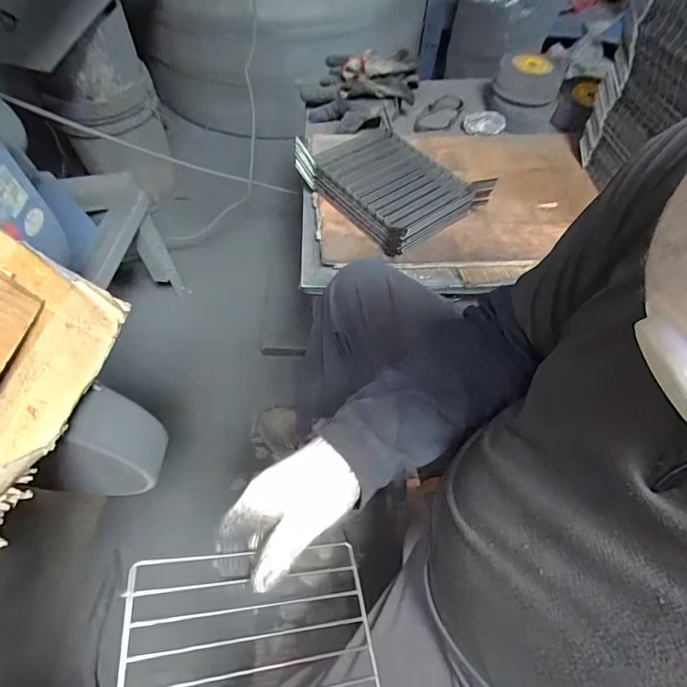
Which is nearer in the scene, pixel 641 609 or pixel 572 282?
pixel 641 609

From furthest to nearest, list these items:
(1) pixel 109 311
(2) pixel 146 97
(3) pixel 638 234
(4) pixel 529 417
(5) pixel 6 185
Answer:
(2) pixel 146 97, (5) pixel 6 185, (1) pixel 109 311, (4) pixel 529 417, (3) pixel 638 234

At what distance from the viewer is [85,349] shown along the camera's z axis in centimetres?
34.7

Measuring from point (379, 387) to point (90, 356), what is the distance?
0.822 ft

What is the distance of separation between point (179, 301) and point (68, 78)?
59.5cm

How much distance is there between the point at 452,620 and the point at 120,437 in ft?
1.15

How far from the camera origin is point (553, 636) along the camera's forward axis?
0.26 m

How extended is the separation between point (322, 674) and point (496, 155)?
98.2cm

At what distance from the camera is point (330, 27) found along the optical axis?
1.60 metres

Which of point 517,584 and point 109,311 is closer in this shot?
point 517,584

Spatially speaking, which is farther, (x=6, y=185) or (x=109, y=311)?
(x=6, y=185)

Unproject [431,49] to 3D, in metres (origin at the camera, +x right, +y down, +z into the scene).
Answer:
(0.382, -1.271, 1.868)

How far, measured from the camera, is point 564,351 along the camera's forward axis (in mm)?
318

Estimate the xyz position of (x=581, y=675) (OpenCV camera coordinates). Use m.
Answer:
(0.132, 0.184, 0.240)

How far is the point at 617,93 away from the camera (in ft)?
2.68

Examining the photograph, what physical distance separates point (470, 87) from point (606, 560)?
1152 mm

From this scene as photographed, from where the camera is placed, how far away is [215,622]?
49.0 cm

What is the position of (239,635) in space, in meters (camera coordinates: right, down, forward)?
(-0.119, 0.333, 0.493)

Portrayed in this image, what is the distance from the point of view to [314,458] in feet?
1.24

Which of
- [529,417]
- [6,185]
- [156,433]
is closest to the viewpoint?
[529,417]

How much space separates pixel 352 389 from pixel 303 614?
1.042 feet

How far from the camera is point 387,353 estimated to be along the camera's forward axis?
0.60m

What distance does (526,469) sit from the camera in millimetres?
323
